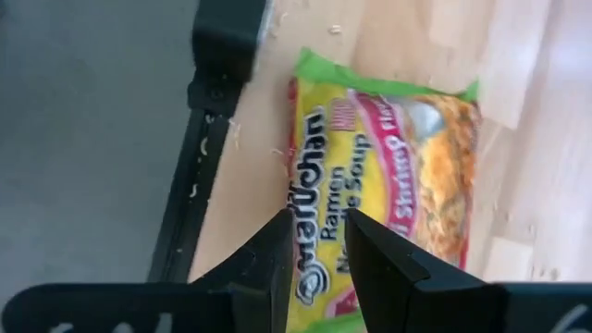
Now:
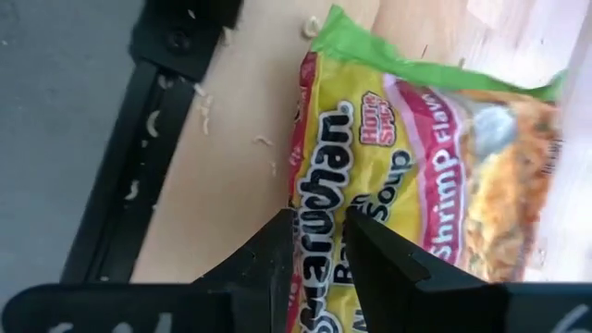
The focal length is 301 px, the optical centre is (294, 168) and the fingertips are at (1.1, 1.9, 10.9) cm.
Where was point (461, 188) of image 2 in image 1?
[410, 162]
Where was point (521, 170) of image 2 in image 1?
[453, 150]
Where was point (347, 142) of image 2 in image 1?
[323, 131]
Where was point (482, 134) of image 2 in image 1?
[419, 125]
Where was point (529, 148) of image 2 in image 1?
[456, 133]
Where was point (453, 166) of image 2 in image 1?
[402, 147]
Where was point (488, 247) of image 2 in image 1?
[440, 208]
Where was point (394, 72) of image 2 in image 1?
[354, 87]
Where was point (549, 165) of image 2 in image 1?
[473, 145]
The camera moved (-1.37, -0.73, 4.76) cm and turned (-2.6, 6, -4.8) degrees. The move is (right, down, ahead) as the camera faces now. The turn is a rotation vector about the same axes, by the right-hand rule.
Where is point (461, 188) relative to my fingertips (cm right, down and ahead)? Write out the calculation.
Match in image 1: (410, 162)
Lens distortion: small
Without the rotation = (410, 162) rotated by (2.6, -6, 4.8) degrees = (376, 157)
Shift in x = 376 − 461 = -85 px
Pixels from centre = 376 − 294 = 82 px
Depth = (focal length × move right − pixels from centre × move ahead) ÷ shift = (301 × (-1.37) − 82 × 4.76) ÷ (-85) = (-412.37 − 390.32) ÷ (-85) = -802.69 ÷ (-85) = 9.4 cm
Right of the camera = (x − centre x) × depth ÷ focal length = (461 − 294) × 9.4 ÷ 301 = 5.2 cm
Down from the camera = (y − centre y) × depth ÷ focal length = (188 − 168) × 9.4 ÷ 301 = 0.6 cm
From the fingertips = (right, down, depth) − fingertips = (5.2, 0.6, 9.4) − (1.1, 1.9, 10.9) = (4.1, -1.3, -1.5) cm
Between the fingers? maybe
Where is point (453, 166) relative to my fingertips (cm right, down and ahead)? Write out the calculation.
Match in image 1: (402, 147)
Lens distortion: small
Without the rotation = (402, 147) rotated by (2.6, -6, 4.8) degrees = (370, 142)
Shift in x = 370 − 453 = -83 px
Pixels from centre = 370 − 294 = 76 px
Depth = (focal length × move right − pixels from centre × move ahead) ÷ shift = (301 × (-1.37) − 76 × 4.76) ÷ (-83) = (-412.37 − 361.76) ÷ (-83) = -774.13 ÷ (-83) = 9.3 cm
Right of the camera = (x − centre x) × depth ÷ focal length = (453 − 294) × 9.3 ÷ 301 = 4.9 cm
Down from the camera = (y − centre y) × depth ÷ focal length = (166 − 168) × 9.3 ÷ 301 = -0.1 cm
From the fingertips = (right, down, depth) − fingertips = (4.9, -0.1, 9.3) − (1.1, 1.9, 10.9) = (3.8, -2.0, -1.6) cm
Between the fingers? no
